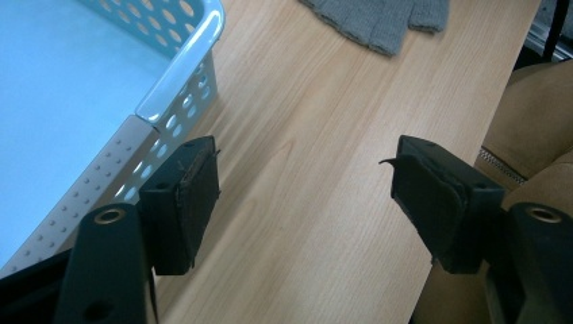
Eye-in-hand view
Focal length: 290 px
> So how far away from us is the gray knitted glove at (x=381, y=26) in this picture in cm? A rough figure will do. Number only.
23
